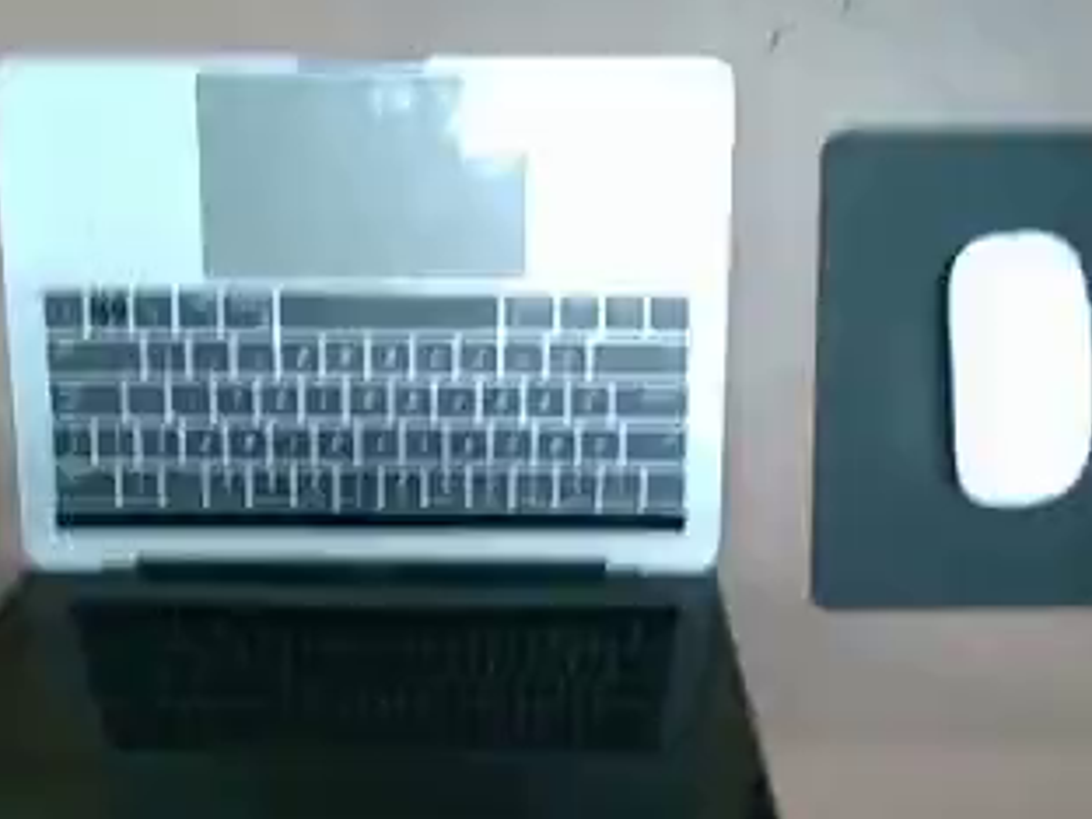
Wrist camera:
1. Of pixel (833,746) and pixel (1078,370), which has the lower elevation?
Pixel (833,746)
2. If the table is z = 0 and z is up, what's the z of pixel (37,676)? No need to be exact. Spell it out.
Ten centimetres
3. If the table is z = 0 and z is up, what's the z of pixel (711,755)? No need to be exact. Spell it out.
Fifteen centimetres
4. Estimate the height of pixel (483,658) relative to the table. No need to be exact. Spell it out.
Eight centimetres
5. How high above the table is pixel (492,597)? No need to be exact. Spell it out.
Two centimetres
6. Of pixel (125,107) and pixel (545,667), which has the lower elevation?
Pixel (125,107)
